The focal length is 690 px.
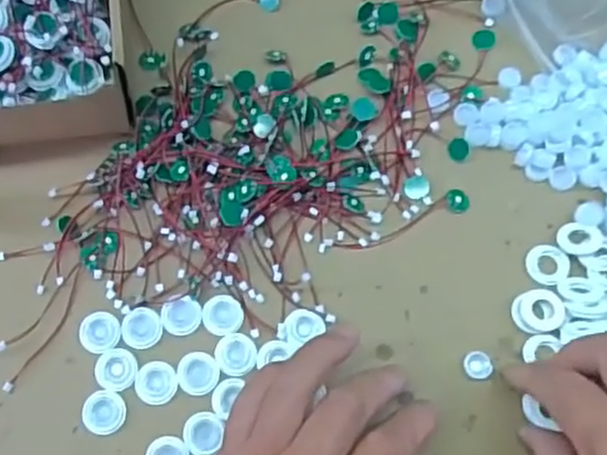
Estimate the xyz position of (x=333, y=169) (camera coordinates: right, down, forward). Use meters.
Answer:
(0.016, -0.035, 0.418)

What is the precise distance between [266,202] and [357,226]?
2.21 inches

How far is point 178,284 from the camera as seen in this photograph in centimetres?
38.9

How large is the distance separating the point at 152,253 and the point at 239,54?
0.143 meters

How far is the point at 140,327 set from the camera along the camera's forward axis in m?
0.380

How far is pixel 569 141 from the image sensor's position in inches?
16.89

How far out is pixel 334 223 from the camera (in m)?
0.411

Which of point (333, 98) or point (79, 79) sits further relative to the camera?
point (333, 98)

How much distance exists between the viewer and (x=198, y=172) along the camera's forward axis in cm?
40.6

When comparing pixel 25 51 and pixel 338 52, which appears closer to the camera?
pixel 25 51

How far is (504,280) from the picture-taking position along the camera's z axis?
41.2 centimetres

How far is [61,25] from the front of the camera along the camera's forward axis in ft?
1.284

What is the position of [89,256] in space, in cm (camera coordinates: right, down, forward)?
(-12.4, 1.7, 38.8)

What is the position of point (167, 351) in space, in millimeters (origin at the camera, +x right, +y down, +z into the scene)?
(-77, 69, 379)

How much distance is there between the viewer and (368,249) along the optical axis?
41.0cm

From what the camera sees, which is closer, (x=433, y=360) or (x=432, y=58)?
(x=433, y=360)

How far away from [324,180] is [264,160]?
38mm

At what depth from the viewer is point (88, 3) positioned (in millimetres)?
400

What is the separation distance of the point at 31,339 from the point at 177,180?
0.405 ft

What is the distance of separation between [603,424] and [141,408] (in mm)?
221

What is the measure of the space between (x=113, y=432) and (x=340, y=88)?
247mm
